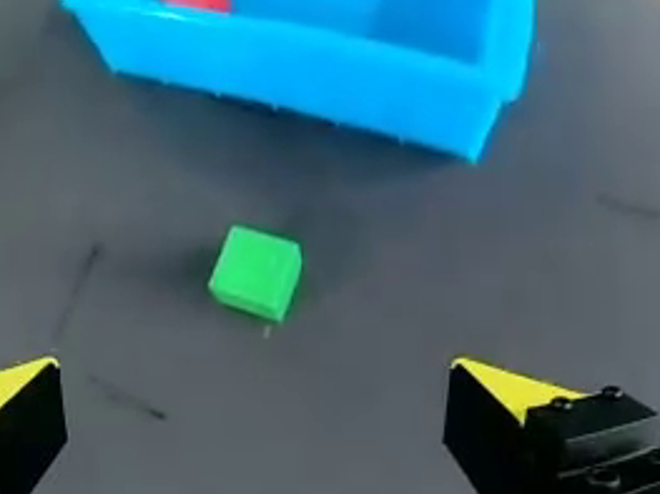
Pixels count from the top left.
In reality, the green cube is 0.032 m wide.
